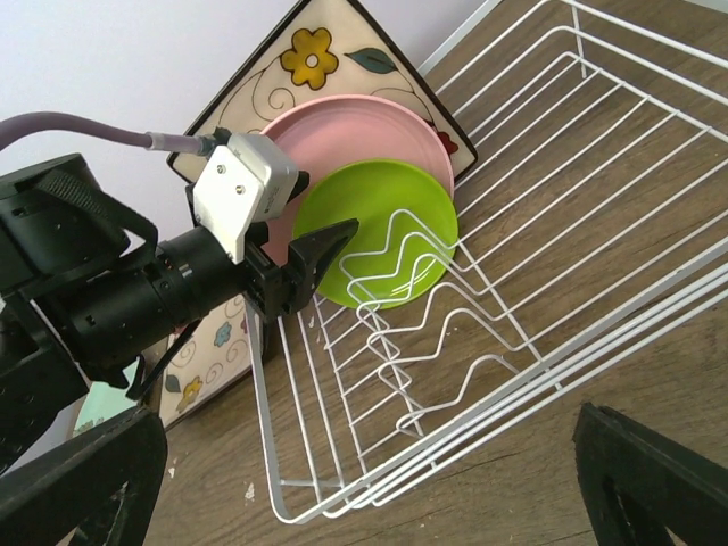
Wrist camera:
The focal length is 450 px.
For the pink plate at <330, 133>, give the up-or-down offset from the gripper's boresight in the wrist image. up 1.9 cm
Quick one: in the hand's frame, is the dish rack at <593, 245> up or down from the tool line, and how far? down 5.9 cm
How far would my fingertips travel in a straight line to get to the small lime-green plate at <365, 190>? ~31.3 cm
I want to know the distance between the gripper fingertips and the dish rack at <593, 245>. ~32.5 cm
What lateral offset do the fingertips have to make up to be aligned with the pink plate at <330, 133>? left 3.3 cm
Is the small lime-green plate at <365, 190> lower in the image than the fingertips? no
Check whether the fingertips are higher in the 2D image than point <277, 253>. no
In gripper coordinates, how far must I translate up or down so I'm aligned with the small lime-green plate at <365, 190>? down 2.8 cm
